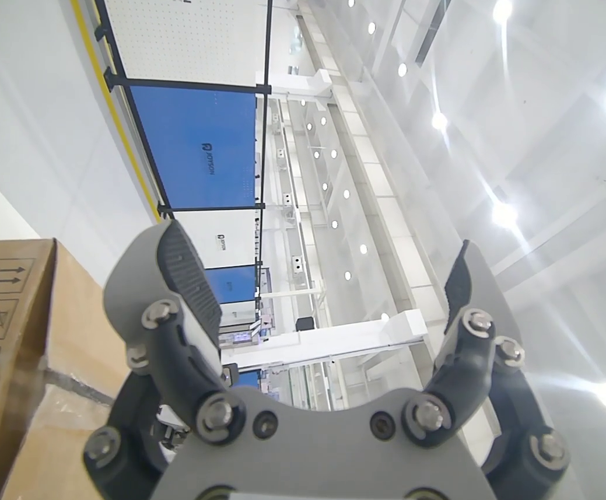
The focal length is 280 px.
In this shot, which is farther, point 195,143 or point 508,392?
point 195,143

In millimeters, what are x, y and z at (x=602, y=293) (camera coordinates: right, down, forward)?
(3710, 569, 3025)

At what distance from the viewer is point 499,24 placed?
3.643m

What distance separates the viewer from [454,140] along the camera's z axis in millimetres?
4851

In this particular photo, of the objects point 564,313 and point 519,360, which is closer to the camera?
point 519,360

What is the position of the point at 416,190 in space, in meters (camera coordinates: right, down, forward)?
(2.456, -1.286, 5.815)

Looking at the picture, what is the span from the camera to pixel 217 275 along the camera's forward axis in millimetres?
4344

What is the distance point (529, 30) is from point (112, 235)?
5.613 m

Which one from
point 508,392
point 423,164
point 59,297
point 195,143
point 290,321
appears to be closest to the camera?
point 508,392

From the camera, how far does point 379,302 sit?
6.528m

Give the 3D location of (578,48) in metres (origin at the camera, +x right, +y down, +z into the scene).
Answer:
(3.449, -2.526, 2.788)

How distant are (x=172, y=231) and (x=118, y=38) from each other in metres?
2.441

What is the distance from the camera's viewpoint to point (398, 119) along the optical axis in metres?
6.124

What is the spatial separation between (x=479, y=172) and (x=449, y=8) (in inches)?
122.87

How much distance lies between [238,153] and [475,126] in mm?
4184

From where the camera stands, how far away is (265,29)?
1.812 m

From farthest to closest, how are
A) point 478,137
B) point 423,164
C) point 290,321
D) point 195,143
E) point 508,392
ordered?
point 290,321 → point 423,164 → point 478,137 → point 195,143 → point 508,392

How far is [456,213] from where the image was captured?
5.056m

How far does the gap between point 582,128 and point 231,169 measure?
14.166 ft

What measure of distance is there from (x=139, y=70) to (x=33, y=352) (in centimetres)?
237.4

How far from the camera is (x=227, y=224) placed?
3.463 m

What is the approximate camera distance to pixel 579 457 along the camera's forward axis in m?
3.349

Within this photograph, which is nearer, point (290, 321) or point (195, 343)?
point (195, 343)
